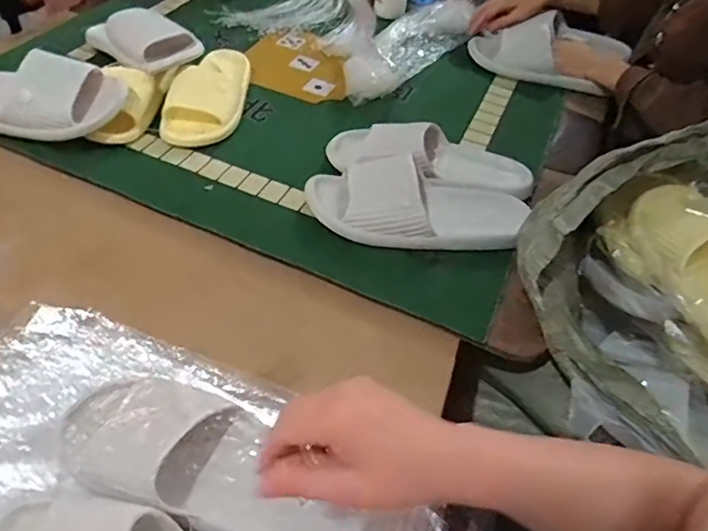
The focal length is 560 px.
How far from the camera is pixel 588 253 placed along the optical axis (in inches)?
27.03

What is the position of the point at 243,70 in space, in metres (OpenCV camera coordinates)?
(-0.184, -0.324, 0.902)

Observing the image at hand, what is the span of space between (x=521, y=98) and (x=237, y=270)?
23.21 inches

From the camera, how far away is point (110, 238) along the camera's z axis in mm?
672

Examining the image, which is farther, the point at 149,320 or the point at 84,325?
the point at 149,320

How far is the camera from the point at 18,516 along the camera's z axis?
0.43 meters

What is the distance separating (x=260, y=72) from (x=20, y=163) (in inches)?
16.01

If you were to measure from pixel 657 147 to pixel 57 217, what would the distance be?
0.71 m

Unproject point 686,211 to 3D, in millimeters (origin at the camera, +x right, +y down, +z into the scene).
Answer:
(351, -59, 610)

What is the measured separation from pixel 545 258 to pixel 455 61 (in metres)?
0.52

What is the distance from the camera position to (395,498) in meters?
0.35

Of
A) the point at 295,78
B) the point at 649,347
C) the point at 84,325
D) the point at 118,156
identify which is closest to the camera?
the point at 84,325

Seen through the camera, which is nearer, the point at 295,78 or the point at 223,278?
the point at 223,278

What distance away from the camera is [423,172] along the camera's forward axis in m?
0.72

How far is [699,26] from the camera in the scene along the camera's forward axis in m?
0.83

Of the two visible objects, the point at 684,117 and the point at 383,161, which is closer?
the point at 383,161

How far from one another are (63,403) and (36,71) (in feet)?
1.49

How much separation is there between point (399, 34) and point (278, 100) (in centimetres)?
28.6

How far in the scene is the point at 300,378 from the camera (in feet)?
1.98

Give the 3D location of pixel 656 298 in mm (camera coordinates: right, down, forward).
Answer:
(297, 31, 573)

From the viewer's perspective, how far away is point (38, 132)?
71.9 cm

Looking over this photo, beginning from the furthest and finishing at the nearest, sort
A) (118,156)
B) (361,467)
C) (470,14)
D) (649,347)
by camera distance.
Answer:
(470,14), (118,156), (649,347), (361,467)

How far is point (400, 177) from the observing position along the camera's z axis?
2.225 feet
